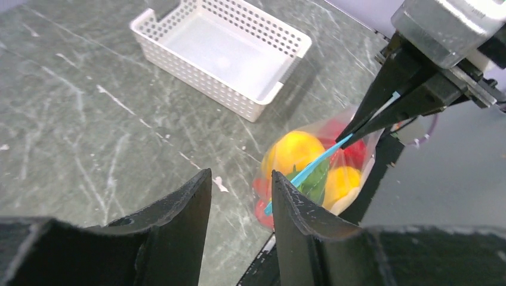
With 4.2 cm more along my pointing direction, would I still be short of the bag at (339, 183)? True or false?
true

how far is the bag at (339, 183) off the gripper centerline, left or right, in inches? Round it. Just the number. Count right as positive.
5

